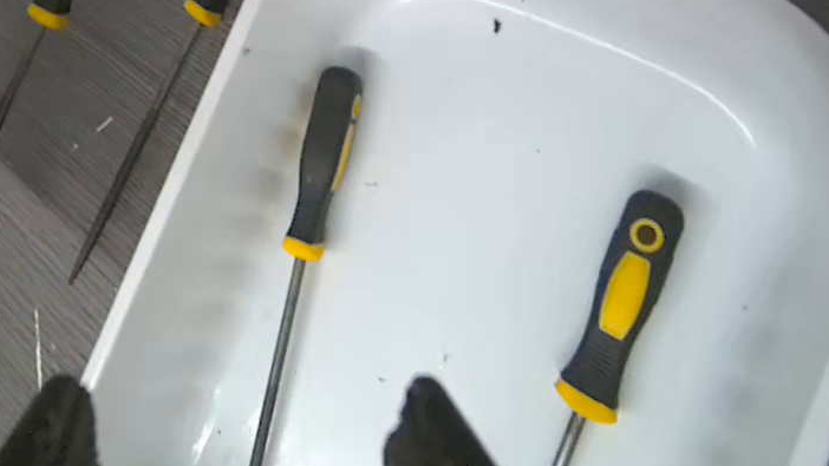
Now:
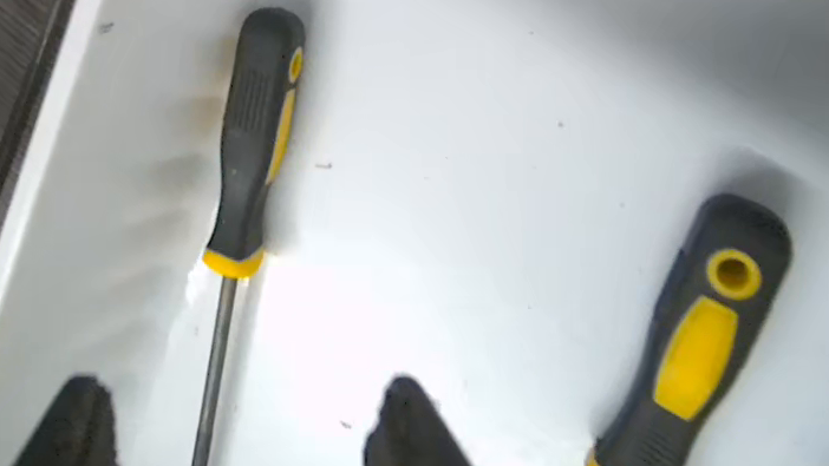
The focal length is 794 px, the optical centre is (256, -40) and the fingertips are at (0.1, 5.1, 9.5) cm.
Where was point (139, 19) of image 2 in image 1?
[264, 56]
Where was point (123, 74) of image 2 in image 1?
[250, 93]
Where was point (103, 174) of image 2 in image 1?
[222, 177]
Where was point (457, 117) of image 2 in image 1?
[467, 147]
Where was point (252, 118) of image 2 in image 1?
[326, 142]
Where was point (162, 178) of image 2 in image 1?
[257, 188]
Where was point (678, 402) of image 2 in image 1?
[615, 328]
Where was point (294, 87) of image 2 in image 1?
[354, 123]
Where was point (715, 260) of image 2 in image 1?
[635, 226]
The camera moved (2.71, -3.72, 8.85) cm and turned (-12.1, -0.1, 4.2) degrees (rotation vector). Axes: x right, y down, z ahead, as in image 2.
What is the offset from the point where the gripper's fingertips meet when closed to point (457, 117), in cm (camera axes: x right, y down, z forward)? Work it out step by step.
Same point in image 1: (467, 147)
Lens distortion: small
With the camera's turn undone = (467, 147) rotated by (12.1, 0.1, -4.2) degrees = (470, -39)
Shift in y = -39 - 117 = -156 px
Pixels from centre = -39 - (-40) = 1 px
Depth = (focal length * move down - pixels from centre * move ahead) / shift = (794 * (-3.72) - 1 * 8.85) / (-156) = (-2953.68 - 8.85) / (-156) = -2962.53 / (-156) = 19.0 cm
Right of the camera ≈ 4.8 cm
Down from the camera ≈ 3.5 cm
From the fingertips = (right, down, depth) - fingertips = (4.8, 3.5, 19.0) - (0.1, 5.1, 9.5) = (4.7, -1.6, 9.5) cm
Between the fingers? no
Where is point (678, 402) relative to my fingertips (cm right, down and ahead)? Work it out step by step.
Same point in image 1: (615, 328)
Lens distortion: small
With the camera's turn undone = (615, 328) rotated by (12.1, 0.1, -4.2) degrees = (611, 116)
Shift in y = 116 - 402 = -286 px
Pixels from centre = 116 - (-40) = 156 px
Depth = (focal length * move down - pixels from centre * move ahead) / shift = (794 * (-3.72) - 156 * 8.85) / (-286) = (-2953.68 - 1380.6) / (-286) = -4334.28 / (-286) = 15.2 cm
Right of the camera ≈ 8.2 cm
Down from the camera ≈ 8.0 cm
From the fingertips = (right, down, depth) - fingertips = (8.2, 8.0, 15.2) - (0.1, 5.1, 9.5) = (8.1, 2.9, 5.7) cm
Between the fingers? no
